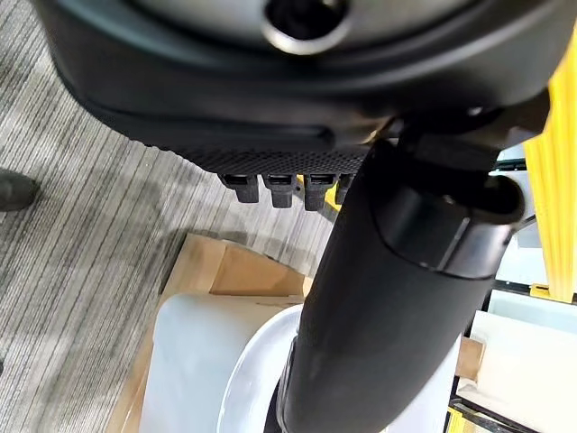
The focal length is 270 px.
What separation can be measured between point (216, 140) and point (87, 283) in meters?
0.575

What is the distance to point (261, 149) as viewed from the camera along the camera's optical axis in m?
0.071

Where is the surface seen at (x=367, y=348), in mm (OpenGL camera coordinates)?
(19, -34, -76)

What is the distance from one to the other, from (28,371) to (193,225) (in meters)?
0.366

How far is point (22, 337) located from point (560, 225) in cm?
88.0

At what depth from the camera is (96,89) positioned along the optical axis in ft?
0.167

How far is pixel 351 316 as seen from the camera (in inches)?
2.95

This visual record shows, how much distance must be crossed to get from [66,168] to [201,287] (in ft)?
1.001

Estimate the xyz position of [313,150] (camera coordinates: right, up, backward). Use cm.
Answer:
(0.3, 2.0, -7.0)

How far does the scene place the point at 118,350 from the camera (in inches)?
20.95

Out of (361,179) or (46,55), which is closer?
(361,179)

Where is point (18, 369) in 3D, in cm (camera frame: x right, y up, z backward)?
(-46.9, -23.4, -43.7)

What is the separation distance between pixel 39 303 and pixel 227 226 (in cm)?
36.0

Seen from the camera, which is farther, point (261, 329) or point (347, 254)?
point (261, 329)

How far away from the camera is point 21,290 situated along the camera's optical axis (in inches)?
17.11

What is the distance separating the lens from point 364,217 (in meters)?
0.067

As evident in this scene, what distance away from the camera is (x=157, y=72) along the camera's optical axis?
0.047 meters

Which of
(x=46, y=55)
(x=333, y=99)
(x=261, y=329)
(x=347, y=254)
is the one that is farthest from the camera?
(x=46, y=55)

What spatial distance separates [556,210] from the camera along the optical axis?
1.260 feet

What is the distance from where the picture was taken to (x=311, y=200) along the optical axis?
17.8 centimetres

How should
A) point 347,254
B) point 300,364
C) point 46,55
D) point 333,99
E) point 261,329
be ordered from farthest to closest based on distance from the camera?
point 46,55
point 261,329
point 300,364
point 347,254
point 333,99

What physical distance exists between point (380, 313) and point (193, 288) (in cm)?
51.7
